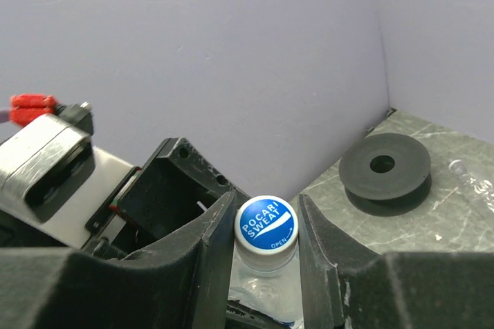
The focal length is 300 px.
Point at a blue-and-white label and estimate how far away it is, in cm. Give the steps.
Position in the image: (266, 221)
Endpoints: (243, 236), (290, 212)
Apparent span = √((290 − 243)² + (236 − 212)²) = 53 px
Physical span ≈ 2.3 cm
Distance from the camera = focal length × physical span ÷ apparent span = 300 × 2.3 ÷ 53 = 13.0 cm
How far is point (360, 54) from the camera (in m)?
0.760
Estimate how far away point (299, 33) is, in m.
0.643
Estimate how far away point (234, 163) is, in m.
0.683
